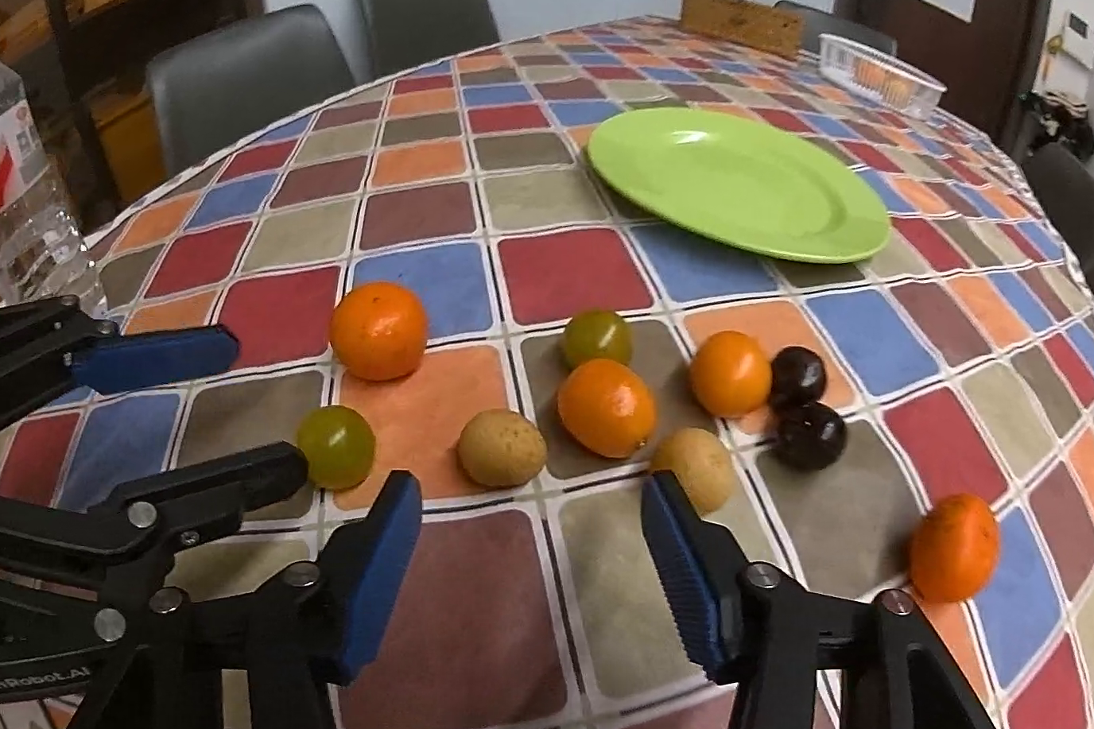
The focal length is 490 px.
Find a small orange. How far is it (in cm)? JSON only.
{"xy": [605, 401], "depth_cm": 15.7}
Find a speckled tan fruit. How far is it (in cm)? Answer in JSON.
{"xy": [499, 447], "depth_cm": 15.0}
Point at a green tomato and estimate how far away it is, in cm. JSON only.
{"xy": [335, 440], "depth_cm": 14.9}
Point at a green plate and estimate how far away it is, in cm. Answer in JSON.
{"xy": [746, 185], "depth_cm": 30.8}
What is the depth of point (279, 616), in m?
0.063
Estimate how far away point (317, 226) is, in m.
0.278
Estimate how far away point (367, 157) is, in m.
0.346
